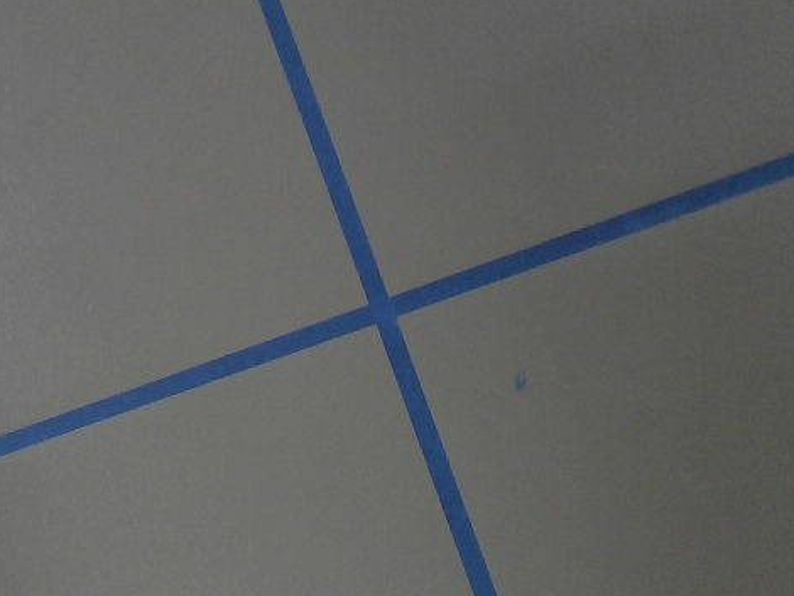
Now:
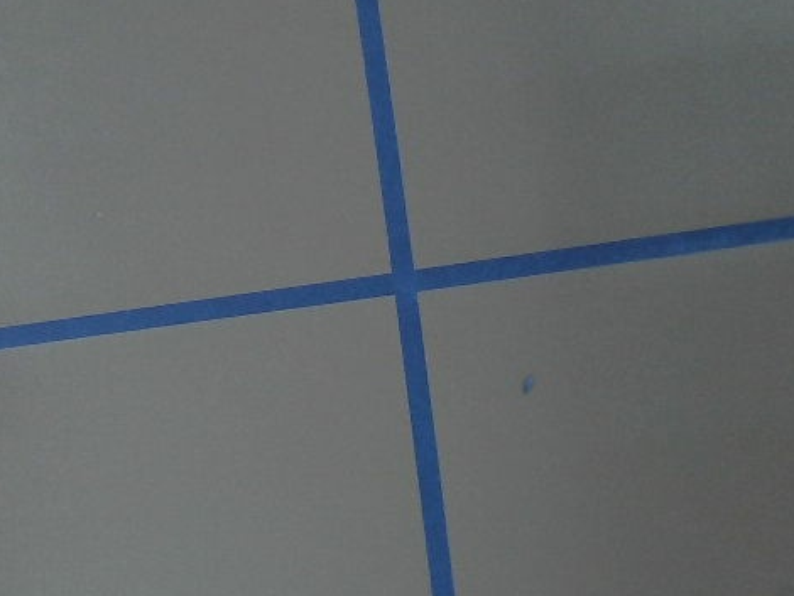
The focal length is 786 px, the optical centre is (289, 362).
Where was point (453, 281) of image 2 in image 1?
[428, 299]
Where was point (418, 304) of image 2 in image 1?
[400, 328]
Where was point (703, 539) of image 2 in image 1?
[721, 496]
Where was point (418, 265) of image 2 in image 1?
[391, 292]
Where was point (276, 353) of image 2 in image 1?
[277, 401]
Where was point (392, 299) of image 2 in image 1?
[374, 328]
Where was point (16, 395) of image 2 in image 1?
[47, 489]
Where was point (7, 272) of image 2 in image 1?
[17, 377]
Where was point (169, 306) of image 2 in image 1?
[170, 378]
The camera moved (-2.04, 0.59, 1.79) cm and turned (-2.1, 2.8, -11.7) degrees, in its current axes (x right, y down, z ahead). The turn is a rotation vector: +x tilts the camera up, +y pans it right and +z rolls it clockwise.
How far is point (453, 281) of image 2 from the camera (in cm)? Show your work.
Same point in image 1: (428, 299)
Lens distortion: small
Without the rotation = (428, 299) rotated by (2.1, -2.8, 11.7) degrees = (402, 296)
Shift in x = 402 - 453 = -51 px
Pixels from centre = 402 - 289 = 113 px
Depth = (focal length × move right - pixels from centre × move ahead) / shift = (786 × (-2.04) - 113 × 1.79) / (-51) = (-1603.44 - 202.27) / (-51) = -1805.71 / (-51) = 35.4 cm
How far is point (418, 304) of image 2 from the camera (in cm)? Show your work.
Same point in image 1: (400, 328)
Lens distortion: small
Without the rotation = (400, 328) rotated by (2.1, -2.8, 11.7) degrees = (369, 319)
Shift in x = 369 - 418 = -49 px
Pixels from centre = 369 - 289 = 80 px
Depth = (focal length × move right - pixels from centre × move ahead) / shift = (786 × (-2.04) - 80 × 1.79) / (-49) = (-1603.44 - 143.2) / (-49) = -1746.64 / (-49) = 35.6 cm
